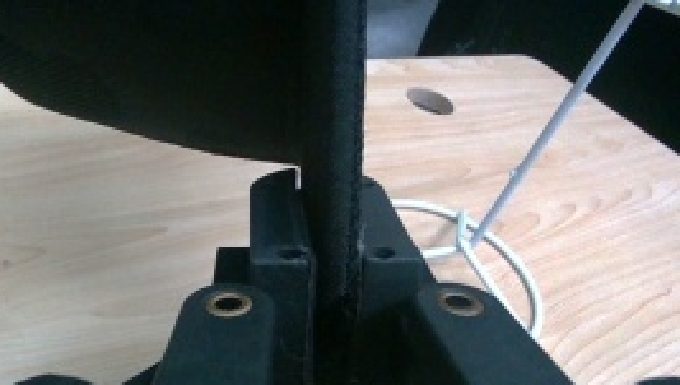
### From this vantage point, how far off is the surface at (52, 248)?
29.0 cm from the camera.

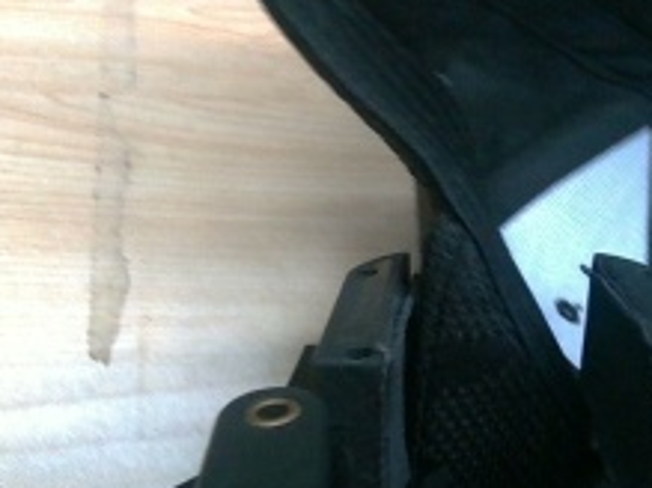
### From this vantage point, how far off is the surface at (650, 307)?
8.1 cm from the camera.

